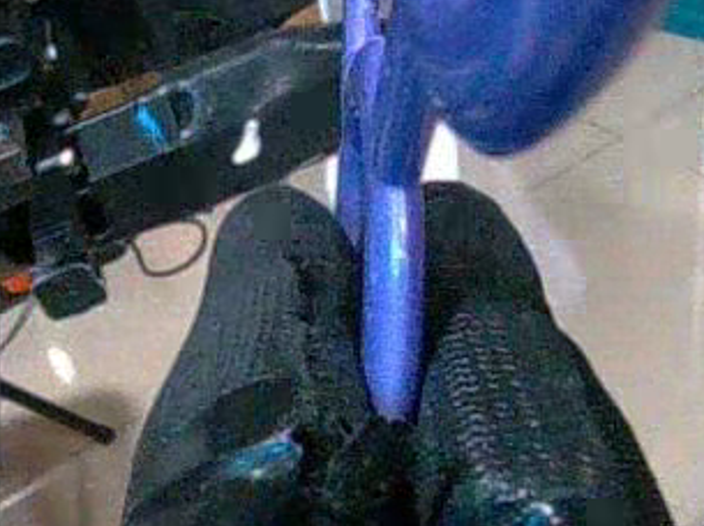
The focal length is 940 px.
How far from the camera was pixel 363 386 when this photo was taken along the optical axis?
70mm

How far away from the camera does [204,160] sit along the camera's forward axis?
0.543 ft

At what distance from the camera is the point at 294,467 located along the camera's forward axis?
0.062 metres

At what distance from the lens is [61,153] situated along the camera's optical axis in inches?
6.41

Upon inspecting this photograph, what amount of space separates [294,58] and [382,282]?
3.66 inches

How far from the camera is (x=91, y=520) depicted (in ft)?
3.526

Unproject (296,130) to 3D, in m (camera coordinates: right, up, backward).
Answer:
(-0.010, 0.024, -0.163)

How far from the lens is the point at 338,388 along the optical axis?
6.8 centimetres

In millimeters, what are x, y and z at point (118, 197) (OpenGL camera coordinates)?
(-43, 12, -168)

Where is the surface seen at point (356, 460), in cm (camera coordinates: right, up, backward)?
(0.0, -1.3, -6.5)

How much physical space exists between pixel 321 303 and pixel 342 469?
0.049 ft

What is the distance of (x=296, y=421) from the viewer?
6.4 centimetres

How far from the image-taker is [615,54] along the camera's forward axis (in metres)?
0.069

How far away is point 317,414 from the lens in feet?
0.214

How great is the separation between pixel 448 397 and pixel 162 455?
0.020 m

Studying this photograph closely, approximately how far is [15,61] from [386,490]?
0.123 metres
